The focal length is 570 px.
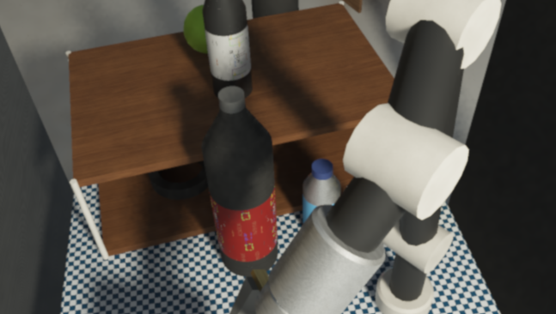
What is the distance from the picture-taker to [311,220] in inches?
16.73

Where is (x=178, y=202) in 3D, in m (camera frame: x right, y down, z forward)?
(-0.163, 0.075, 0.932)

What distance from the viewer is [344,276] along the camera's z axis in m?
0.412

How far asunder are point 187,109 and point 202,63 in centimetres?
11.5

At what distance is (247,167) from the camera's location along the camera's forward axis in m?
0.681

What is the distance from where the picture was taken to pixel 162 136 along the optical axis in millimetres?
808

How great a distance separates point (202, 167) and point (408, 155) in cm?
61.7

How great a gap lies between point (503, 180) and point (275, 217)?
76.2cm

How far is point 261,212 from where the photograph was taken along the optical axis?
75.1 centimetres

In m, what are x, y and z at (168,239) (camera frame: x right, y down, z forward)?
(-0.170, 0.129, 0.890)

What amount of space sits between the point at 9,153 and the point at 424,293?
0.754 metres

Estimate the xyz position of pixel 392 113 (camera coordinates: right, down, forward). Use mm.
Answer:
(79, -30, 396)

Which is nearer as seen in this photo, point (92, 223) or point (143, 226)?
point (92, 223)

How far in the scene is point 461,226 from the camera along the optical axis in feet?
5.357

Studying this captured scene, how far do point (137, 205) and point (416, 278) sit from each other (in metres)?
0.460

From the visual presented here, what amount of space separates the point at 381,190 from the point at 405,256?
0.327 m

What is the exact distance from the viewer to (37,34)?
244.3 centimetres

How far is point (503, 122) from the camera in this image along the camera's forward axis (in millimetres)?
1309

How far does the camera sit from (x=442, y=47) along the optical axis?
411 mm
